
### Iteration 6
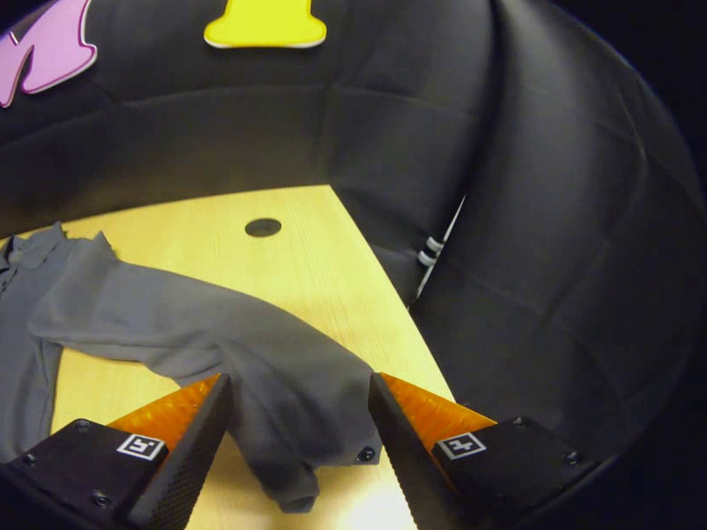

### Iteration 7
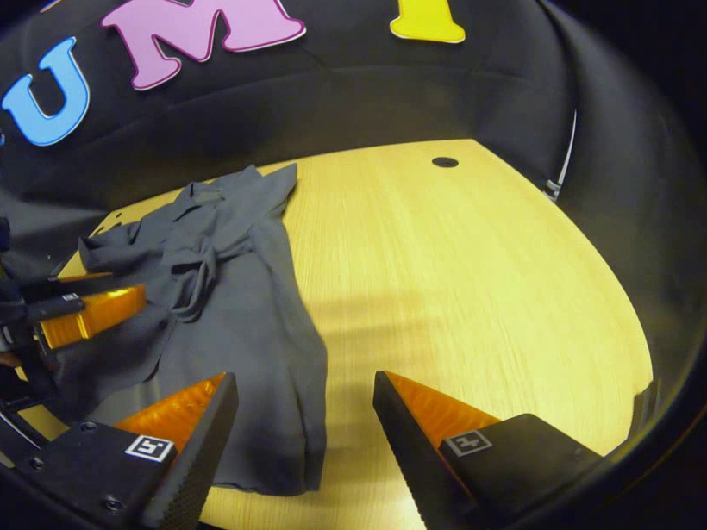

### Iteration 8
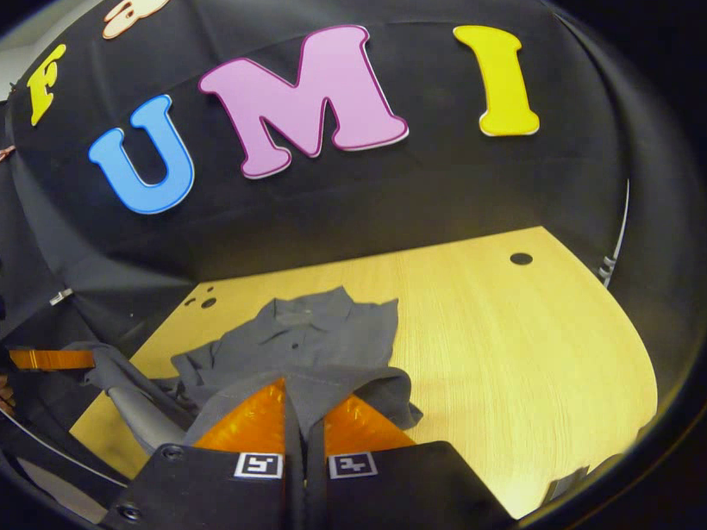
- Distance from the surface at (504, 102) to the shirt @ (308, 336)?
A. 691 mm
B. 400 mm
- A
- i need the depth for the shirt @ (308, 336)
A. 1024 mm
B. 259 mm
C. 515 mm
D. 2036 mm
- C
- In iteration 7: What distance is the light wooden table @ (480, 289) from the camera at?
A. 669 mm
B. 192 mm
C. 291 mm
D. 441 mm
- C
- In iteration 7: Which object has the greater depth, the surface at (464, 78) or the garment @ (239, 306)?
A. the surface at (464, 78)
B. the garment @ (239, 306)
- A
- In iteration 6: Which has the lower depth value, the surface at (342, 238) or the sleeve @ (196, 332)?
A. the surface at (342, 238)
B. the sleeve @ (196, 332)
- B
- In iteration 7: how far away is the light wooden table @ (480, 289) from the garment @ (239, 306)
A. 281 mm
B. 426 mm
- A
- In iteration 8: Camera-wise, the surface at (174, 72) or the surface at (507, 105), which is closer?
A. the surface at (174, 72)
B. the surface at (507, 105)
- A
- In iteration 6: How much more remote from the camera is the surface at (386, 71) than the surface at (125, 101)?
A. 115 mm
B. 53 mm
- A
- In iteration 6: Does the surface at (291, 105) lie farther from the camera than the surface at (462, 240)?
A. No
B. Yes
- A
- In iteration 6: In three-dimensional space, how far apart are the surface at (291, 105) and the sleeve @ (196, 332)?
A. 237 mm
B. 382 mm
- B
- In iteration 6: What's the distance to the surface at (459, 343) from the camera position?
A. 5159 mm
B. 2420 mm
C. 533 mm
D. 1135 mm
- C
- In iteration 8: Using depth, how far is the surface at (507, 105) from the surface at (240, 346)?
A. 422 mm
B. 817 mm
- B
